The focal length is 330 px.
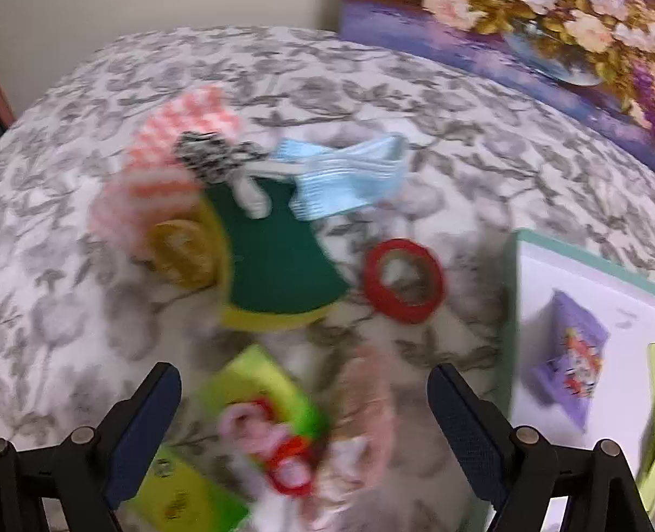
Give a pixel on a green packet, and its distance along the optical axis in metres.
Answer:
(260, 386), 0.168 metres

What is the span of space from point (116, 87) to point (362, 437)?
20.53 inches

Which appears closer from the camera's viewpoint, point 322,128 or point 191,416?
point 191,416

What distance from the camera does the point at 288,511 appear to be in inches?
6.02

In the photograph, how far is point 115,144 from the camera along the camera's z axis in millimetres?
296

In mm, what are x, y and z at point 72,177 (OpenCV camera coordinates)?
(-268, -97, 269)

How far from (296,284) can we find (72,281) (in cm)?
19.3

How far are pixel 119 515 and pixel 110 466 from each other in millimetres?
162

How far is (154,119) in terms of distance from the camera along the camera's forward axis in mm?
201

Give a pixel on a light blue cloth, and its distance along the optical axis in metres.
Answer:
[347, 180], 0.206 metres

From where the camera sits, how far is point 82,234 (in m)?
0.237

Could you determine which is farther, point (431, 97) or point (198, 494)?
point (431, 97)

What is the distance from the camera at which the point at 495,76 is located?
38.1 centimetres

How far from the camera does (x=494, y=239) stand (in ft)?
0.818

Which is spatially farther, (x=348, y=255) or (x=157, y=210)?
(x=348, y=255)

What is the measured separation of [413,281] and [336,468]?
0.138 metres

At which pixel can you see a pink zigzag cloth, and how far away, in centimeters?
[163, 158], 20.0 centimeters

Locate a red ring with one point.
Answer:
(404, 280)

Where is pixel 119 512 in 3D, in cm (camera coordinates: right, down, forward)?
(-13.0, 15.9, 13.8)

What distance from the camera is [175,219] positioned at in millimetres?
196

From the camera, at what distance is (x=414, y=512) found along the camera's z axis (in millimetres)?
154
